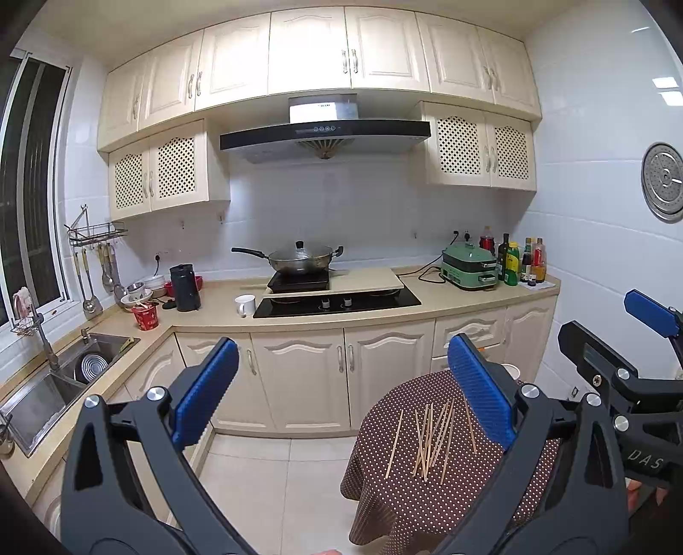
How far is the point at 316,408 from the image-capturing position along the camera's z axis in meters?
1.164

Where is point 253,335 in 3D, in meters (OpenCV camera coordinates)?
(-0.379, 0.306, 1.046)

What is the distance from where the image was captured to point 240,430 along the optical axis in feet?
3.919

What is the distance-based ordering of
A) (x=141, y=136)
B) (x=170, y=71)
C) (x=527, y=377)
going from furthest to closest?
(x=527, y=377) > (x=141, y=136) > (x=170, y=71)

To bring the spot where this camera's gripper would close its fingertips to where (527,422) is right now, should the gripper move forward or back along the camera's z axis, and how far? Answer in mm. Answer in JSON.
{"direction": "back", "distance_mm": 78}

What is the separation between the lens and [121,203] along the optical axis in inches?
43.70

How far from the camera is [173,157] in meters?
1.083

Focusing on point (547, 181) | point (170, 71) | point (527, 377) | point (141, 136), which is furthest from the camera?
point (527, 377)

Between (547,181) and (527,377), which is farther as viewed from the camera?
(527,377)

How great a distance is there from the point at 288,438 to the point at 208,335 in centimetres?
75.7

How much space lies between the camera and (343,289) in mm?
1186

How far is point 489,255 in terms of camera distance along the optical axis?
47.11 inches

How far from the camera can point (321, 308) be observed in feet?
3.803

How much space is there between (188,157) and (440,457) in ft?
5.048

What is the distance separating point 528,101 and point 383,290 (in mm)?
1358

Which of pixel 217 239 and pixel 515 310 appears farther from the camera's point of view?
pixel 217 239

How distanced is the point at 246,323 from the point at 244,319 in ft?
0.139

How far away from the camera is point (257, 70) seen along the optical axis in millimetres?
913

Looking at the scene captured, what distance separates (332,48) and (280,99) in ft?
1.131

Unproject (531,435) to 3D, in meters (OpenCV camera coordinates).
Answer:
(0.053, 0.048, 0.047)

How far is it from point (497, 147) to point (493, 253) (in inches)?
24.86

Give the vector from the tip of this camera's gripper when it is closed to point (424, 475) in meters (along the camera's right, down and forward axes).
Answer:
(0.171, 0.409, 0.268)

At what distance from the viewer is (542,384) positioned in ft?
3.819

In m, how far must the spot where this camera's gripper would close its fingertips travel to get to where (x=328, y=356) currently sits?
1.026

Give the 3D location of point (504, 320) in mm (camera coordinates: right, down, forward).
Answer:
(801, 285, 1112)

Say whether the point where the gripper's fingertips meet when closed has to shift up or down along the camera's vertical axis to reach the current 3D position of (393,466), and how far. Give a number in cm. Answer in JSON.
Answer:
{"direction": "down", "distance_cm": 41.5}

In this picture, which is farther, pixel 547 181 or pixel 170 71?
pixel 547 181
